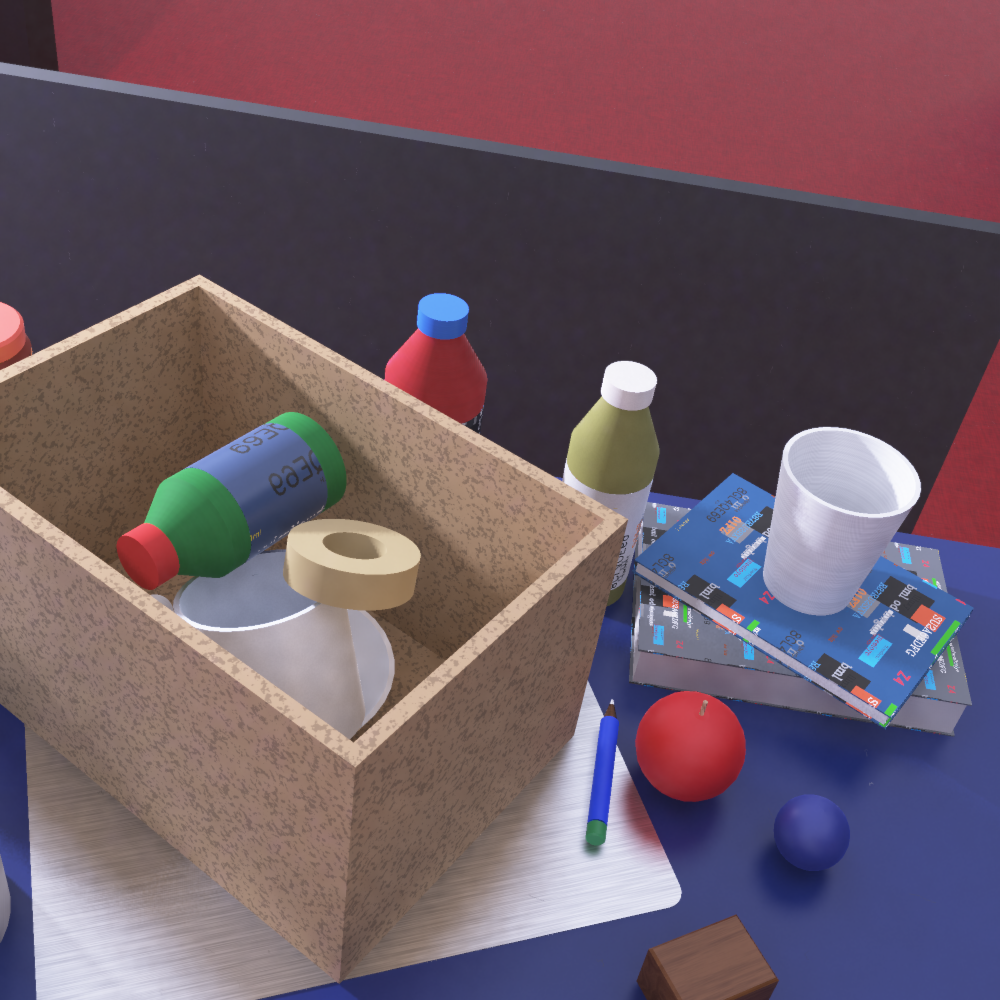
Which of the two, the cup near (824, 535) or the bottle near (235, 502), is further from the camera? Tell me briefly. The cup, I'd say.
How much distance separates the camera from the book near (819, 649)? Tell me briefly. The book near (819, 649) sits about 0.759 meters away.
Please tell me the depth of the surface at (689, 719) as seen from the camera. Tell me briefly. Around 0.688 meters.
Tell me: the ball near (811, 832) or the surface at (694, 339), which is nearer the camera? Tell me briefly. The ball near (811, 832), it seems.
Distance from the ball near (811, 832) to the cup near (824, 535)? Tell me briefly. approx 0.167 meters
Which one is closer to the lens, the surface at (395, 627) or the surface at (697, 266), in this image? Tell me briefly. The surface at (395, 627), I think.
